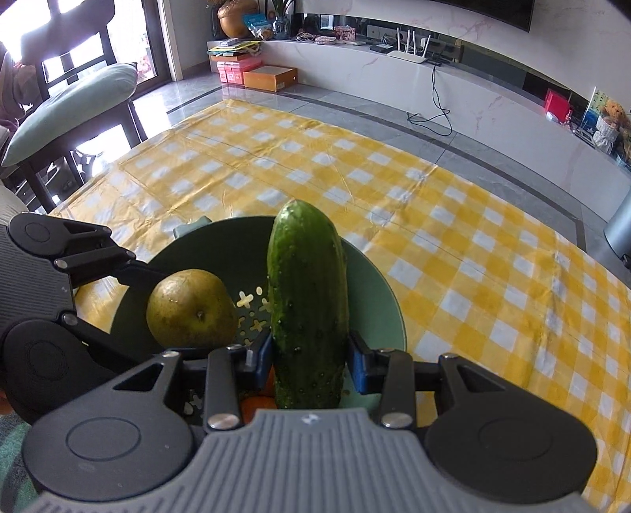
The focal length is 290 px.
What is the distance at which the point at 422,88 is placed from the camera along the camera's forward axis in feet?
4.149

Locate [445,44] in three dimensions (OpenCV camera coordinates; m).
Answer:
(0.746, -1.232, 1.173)

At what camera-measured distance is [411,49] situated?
49.93 inches

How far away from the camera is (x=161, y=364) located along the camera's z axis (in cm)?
8.0

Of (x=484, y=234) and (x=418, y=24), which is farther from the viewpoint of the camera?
(x=418, y=24)

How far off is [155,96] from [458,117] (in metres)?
2.185

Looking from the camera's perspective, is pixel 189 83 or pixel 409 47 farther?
pixel 189 83

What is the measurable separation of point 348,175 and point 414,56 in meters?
1.419

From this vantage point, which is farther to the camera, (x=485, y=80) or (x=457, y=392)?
(x=485, y=80)

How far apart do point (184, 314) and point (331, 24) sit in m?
2.131

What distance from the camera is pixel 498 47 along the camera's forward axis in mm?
1003

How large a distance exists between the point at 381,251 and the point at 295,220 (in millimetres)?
216

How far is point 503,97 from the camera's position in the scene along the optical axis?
3.356ft

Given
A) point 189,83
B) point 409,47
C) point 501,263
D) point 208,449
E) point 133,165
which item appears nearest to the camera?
point 208,449

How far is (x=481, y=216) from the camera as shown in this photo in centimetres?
34.7

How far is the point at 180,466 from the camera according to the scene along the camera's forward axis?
4.2 centimetres

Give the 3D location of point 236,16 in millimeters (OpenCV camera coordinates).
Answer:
(-531, -1783, 1505)

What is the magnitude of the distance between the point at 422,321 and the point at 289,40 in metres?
2.012

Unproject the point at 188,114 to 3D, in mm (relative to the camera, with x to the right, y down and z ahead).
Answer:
(-744, -924, 1524)

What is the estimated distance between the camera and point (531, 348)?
0.234m

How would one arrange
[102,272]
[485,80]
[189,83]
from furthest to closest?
[189,83] → [485,80] → [102,272]

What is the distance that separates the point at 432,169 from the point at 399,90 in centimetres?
127.5

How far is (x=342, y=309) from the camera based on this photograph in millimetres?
121
